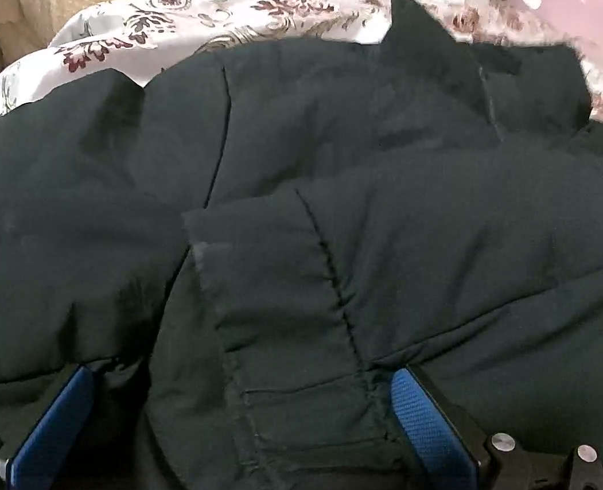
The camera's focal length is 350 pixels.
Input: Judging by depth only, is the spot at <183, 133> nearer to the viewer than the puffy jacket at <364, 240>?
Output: No
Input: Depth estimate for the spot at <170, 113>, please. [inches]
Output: Approximately 6.4 inches
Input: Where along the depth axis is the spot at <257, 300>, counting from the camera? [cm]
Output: Approximately 9.9 centimetres
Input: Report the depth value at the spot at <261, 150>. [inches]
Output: Approximately 5.7 inches
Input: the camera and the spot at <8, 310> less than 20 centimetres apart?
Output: Yes
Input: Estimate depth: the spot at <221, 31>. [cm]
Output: Approximately 29.2 centimetres
